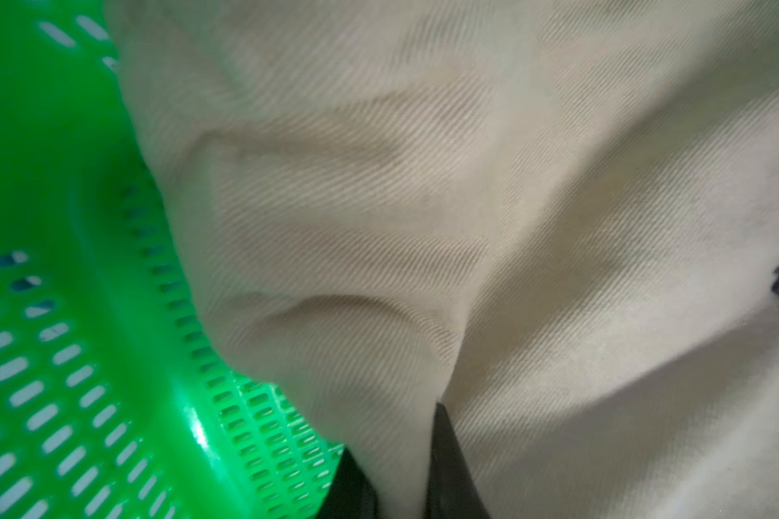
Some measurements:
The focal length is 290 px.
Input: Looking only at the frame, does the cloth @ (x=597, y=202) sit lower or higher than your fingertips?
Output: higher
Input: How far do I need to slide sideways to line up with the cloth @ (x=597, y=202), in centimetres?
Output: 5.9 cm to the right
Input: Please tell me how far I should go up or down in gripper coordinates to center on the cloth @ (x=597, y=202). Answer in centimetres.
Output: 6.1 cm up
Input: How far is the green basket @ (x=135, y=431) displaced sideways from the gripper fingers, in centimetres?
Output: 11.0 cm to the left
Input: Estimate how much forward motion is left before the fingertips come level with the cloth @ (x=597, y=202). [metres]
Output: 0.027 m
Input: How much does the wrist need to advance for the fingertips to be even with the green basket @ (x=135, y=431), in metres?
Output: 0.012 m
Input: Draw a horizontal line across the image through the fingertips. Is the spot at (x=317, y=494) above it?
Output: no
